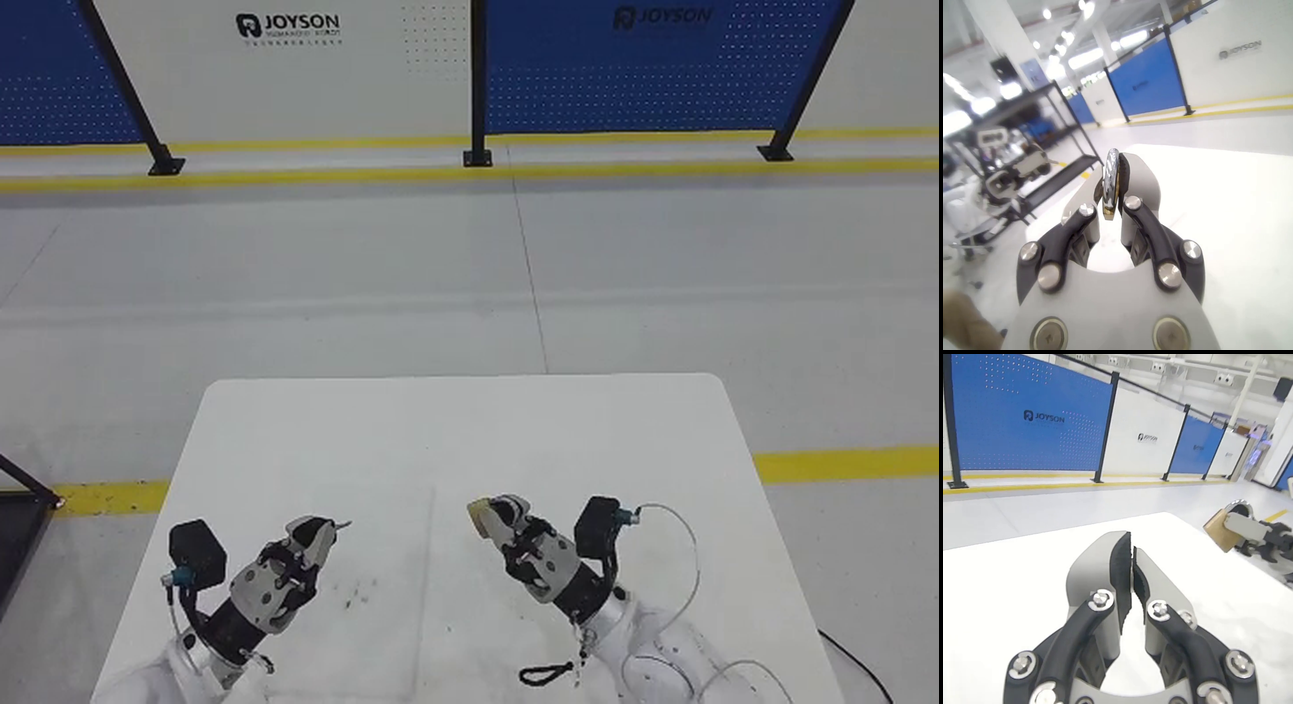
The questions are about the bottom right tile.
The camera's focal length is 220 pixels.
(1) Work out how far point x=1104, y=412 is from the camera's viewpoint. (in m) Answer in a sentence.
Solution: It's roughly 2.47 m from the lens.
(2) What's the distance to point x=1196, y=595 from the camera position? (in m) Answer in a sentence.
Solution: I'd estimate 0.48 m.
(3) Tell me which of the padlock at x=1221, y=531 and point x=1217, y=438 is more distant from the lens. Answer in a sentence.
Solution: That would be point x=1217, y=438.
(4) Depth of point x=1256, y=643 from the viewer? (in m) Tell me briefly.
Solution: About 0.39 m.
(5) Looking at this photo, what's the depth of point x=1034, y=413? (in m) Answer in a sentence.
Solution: It's roughly 2.04 m from the lens.
